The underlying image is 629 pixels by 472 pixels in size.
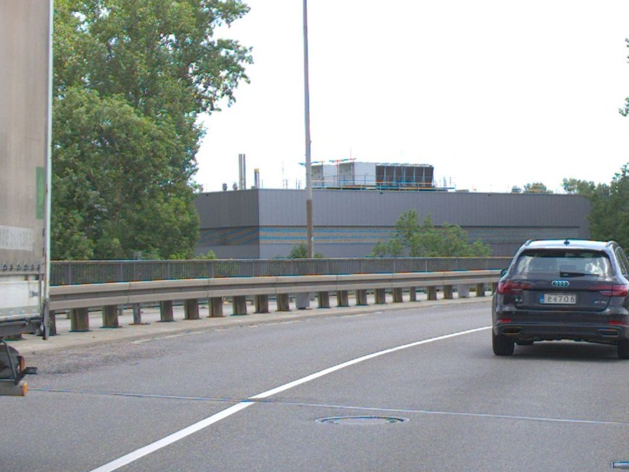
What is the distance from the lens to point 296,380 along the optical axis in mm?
21811

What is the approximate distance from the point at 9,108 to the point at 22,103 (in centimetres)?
30

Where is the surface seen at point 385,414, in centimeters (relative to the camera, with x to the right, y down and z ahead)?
(61, 153, 1824)

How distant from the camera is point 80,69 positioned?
14.6 metres

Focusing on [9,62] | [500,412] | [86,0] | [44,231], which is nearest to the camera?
[9,62]

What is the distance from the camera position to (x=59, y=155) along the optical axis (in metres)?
13.9

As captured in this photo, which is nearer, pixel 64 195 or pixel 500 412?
pixel 64 195

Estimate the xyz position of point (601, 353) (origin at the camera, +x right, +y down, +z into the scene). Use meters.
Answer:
(3.54, 1.44, 26.07)

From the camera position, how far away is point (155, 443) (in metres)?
15.8

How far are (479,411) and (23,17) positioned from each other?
271 inches

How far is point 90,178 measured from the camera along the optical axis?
14896 millimetres

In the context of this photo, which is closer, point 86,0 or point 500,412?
point 86,0

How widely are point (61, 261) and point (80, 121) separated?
1152 mm

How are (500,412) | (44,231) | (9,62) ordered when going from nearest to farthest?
1. (9,62)
2. (44,231)
3. (500,412)

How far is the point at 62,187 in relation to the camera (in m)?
14.1

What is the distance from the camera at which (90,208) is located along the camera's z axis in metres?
14.9

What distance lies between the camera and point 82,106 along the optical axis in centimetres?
1467

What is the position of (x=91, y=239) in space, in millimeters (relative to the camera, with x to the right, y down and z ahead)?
(-1558, 21, 14923)

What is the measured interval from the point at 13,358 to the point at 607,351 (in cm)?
1398

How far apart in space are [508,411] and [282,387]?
10.3ft

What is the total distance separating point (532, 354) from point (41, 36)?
43.7 ft

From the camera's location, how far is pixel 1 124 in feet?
41.1

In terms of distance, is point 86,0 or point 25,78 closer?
point 25,78
